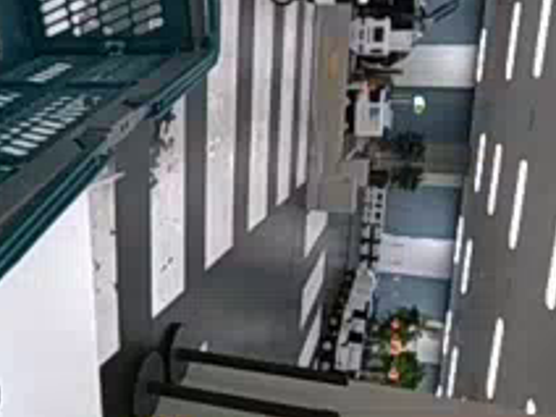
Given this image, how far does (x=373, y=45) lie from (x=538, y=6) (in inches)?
87.80

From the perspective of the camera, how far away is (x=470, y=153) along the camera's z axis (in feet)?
43.241

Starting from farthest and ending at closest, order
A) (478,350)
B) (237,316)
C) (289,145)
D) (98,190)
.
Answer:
1. (478,350)
2. (289,145)
3. (237,316)
4. (98,190)

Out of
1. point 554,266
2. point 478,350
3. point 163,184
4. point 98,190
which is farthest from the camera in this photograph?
point 478,350

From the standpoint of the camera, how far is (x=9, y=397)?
454 millimetres

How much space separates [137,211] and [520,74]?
815.5 cm

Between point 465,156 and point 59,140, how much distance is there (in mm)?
13731

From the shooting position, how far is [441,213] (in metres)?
13.711

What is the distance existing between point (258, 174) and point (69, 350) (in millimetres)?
3766

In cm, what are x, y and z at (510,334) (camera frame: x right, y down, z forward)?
(303.7, 167.4, 785.4)

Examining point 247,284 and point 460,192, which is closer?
point 247,284

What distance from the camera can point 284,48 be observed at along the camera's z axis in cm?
485.7

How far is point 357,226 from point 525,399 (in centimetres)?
742.4

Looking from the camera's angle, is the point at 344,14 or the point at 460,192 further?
the point at 460,192

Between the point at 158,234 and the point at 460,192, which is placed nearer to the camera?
the point at 158,234

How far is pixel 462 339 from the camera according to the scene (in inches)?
458.33

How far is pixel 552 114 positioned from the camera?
7011mm

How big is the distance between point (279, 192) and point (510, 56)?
6.759 m

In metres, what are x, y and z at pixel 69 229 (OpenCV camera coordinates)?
(-0.200, 0.020, 0.526)

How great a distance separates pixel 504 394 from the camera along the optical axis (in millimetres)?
7644

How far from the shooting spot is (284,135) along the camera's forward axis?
508.3 centimetres

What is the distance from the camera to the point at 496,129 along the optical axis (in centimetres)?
1076.0

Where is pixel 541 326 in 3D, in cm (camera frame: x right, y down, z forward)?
(282.8, 128.6, 647.0)
